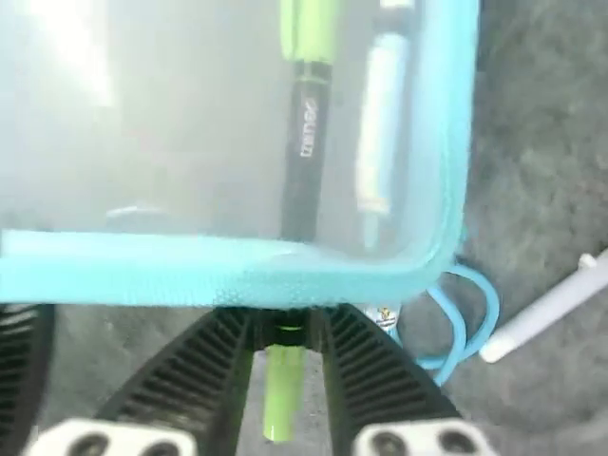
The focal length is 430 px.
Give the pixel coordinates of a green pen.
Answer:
[283,384]

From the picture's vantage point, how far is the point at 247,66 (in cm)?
16.9

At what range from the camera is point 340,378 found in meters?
0.095

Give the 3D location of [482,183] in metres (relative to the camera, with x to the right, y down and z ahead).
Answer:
(0.081, -0.021, 0.205)

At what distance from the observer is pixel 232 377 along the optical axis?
92 mm

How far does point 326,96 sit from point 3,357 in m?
0.138

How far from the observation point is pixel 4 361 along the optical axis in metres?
0.117

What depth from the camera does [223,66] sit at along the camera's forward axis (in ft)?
0.555

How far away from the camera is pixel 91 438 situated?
0.231 ft

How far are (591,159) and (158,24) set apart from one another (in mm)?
199

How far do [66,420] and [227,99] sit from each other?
214mm

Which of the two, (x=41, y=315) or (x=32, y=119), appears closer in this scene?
(x=41, y=315)

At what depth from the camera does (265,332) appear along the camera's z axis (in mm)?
117

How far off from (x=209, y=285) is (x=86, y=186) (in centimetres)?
10.5

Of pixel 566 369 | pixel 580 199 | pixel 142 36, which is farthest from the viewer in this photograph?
pixel 566 369

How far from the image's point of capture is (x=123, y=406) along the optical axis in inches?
3.06

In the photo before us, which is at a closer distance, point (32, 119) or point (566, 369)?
point (32, 119)

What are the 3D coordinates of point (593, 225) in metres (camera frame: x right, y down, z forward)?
(0.139, -0.001, 0.214)

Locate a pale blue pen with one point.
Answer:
(379,133)
